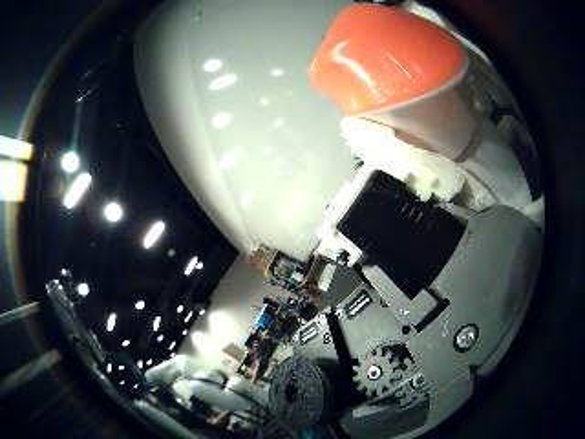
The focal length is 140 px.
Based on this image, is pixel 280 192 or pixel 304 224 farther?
pixel 304 224

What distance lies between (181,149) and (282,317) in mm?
5685

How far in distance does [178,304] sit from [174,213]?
3359mm

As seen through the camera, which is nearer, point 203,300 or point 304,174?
point 304,174

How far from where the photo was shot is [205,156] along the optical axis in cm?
181.8

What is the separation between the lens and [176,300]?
3482 mm

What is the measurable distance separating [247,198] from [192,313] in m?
6.730

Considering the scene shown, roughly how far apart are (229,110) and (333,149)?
0.775 metres

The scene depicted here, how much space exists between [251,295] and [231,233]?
328.2cm

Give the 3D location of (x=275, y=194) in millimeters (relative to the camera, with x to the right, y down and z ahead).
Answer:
(-145, -207, 1283)

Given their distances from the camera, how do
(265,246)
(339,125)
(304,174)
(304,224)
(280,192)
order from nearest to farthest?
(339,125), (304,174), (280,192), (304,224), (265,246)

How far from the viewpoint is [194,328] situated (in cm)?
428.9

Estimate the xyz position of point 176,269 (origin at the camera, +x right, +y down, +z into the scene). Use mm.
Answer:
(-3666, 1701, 3449)

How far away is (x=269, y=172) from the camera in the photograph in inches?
42.96

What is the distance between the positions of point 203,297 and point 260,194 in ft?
20.908

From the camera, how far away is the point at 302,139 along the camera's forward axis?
74.3 cm

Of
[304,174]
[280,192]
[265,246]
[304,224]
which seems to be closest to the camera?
[304,174]

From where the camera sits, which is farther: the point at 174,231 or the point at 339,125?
the point at 174,231

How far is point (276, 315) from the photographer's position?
4.361m

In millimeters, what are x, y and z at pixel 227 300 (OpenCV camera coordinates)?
(-2824, 3772, 5272)

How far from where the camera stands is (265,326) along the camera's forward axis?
13.611ft

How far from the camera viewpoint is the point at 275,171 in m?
1.050

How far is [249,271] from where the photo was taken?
6122 mm
